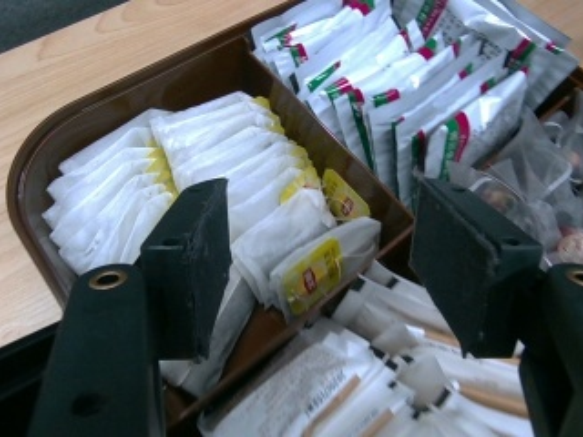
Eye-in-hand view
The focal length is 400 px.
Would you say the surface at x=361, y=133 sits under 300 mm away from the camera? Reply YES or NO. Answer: YES
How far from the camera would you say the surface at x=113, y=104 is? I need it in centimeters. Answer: 18 cm
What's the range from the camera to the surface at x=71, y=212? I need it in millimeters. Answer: 167 mm
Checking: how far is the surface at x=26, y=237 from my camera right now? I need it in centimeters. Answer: 14 cm
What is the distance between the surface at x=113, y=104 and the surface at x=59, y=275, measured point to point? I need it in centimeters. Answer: 8 cm
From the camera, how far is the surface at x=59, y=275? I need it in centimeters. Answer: 14 cm
